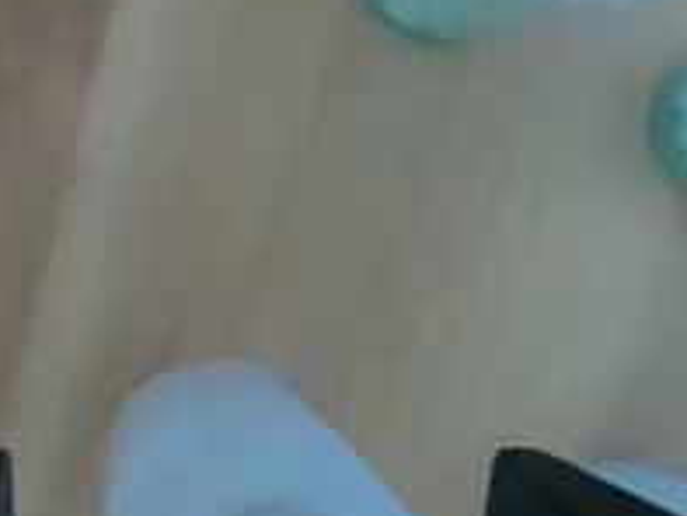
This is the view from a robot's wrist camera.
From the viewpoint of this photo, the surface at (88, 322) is 17.2 centimeters away.
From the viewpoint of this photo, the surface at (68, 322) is 17.1 centimeters away.
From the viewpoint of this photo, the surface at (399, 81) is 18.2 centimeters away.
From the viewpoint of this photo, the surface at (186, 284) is 17.6 centimeters away.
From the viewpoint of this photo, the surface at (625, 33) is 19.1 centimeters away.
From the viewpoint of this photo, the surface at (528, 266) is 19.0 centimeters away.
